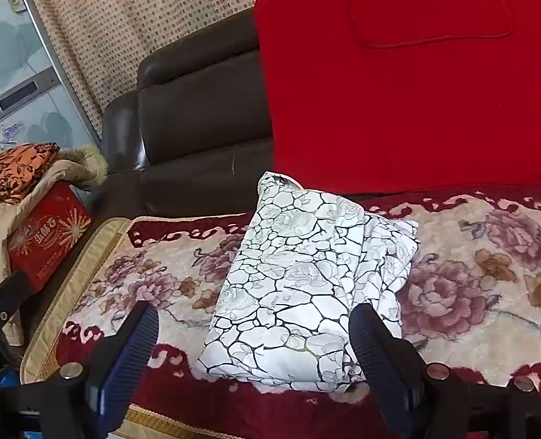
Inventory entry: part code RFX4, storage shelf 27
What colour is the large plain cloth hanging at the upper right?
Red
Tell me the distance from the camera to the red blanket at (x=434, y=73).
0.552 m
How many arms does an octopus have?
An octopus has eight arms.
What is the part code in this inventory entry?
RFX4
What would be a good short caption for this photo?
Folded garment on a floral cover
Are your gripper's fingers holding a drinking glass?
No, there is no glass between my gripper's fingers.
